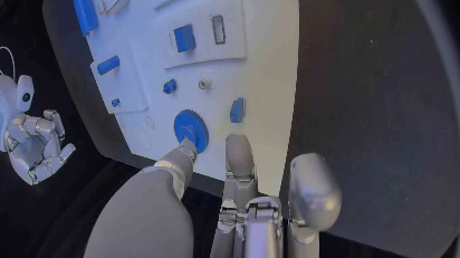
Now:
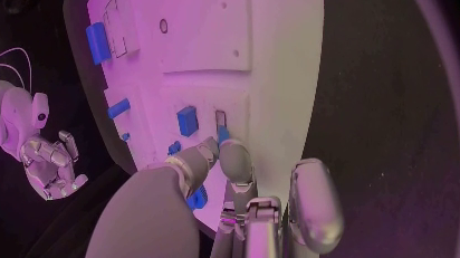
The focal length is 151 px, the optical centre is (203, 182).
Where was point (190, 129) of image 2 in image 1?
[187, 43]
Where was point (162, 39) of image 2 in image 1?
out of view
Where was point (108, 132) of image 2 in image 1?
[94, 116]
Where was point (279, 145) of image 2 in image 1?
[277, 34]
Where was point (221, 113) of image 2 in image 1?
[218, 18]
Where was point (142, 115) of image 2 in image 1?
[132, 66]
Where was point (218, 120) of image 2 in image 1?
[215, 27]
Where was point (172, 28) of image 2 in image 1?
out of view
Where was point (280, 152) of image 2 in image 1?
[279, 41]
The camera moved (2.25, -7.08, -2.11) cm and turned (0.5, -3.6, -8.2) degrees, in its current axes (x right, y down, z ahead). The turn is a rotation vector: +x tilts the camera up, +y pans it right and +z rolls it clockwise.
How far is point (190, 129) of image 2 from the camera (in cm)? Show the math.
In image 1: (187, 43)
Lens distortion: too large to triangulate
Depth by eye ≈ 15.2 cm
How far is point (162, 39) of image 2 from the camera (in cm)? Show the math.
In image 1: out of view, so can't triangulate
Depth by eye ≈ 12.7 cm
